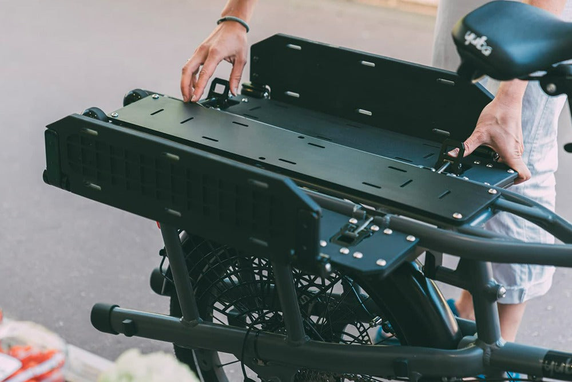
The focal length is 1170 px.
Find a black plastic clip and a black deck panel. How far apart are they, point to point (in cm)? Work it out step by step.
Black plastic clip: at (449, 159), depth ≈ 198.7 cm
Black deck panel: at (312, 160), depth ≈ 196.3 cm
Difference in the image plane ≈ 23.4 cm
Depth difference = 198.7 - 196.3 = 2.4 cm
Straight-line distance = √(difference in the image plane² + depth difference²) = √(23.4² + 2.4²) = 23.5 cm
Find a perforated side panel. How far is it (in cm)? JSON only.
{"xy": [182, 186], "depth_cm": 181.4}
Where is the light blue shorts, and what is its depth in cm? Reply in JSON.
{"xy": [531, 189], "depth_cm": 241.6}
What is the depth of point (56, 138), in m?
1.922
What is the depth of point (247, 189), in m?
1.738
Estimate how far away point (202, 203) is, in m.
1.801
